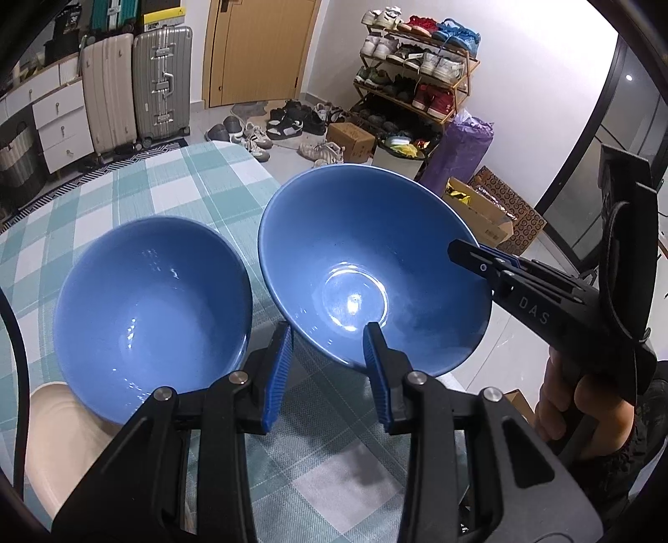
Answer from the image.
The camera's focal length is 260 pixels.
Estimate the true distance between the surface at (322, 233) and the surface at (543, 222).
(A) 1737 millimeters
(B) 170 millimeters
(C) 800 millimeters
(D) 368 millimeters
A
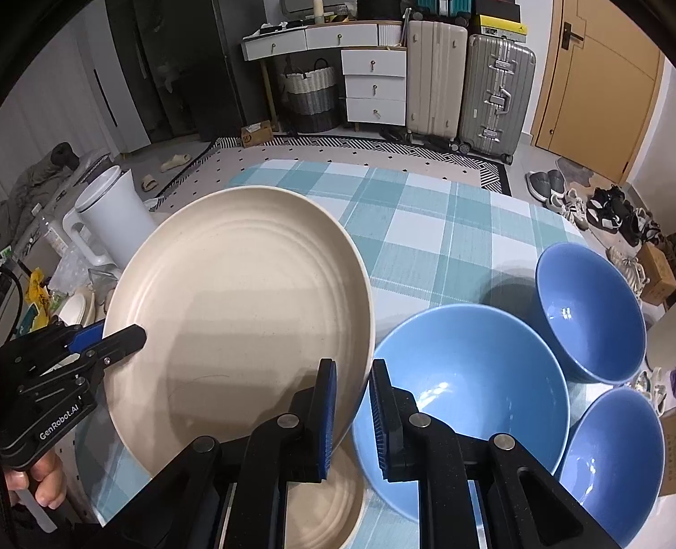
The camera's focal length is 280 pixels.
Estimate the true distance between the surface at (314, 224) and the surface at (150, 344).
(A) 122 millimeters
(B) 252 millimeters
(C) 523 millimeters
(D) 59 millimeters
A
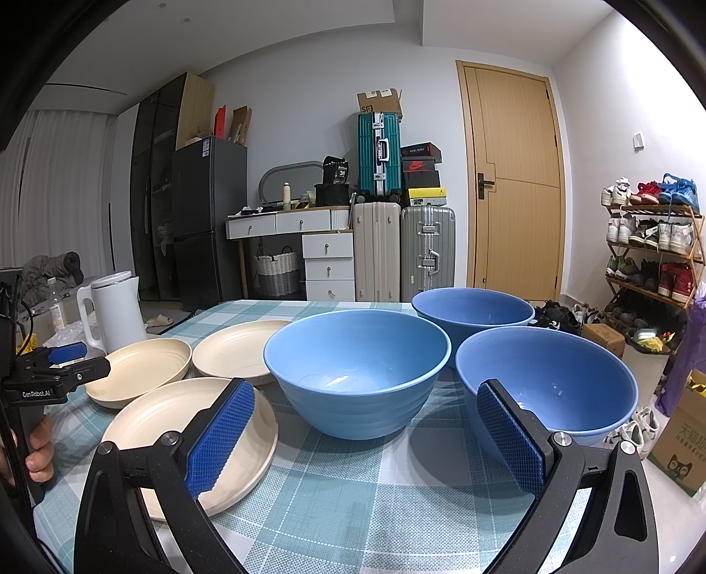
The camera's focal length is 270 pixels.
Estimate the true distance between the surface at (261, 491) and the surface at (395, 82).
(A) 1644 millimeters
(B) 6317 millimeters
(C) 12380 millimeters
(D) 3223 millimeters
D
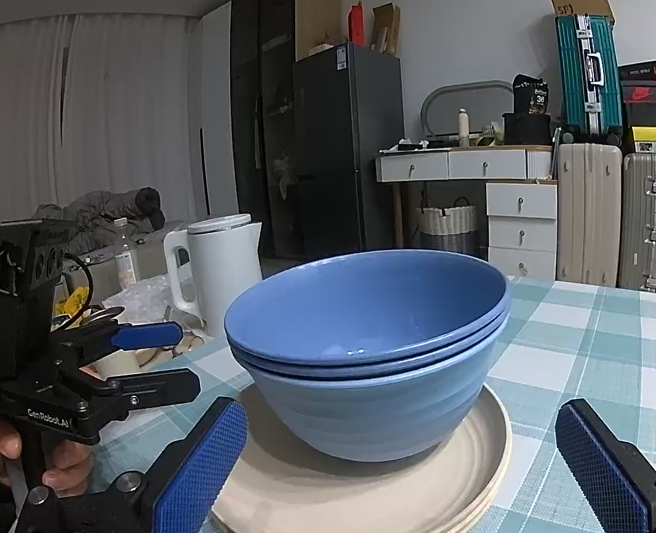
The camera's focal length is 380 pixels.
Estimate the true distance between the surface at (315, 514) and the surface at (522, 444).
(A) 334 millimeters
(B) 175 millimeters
B
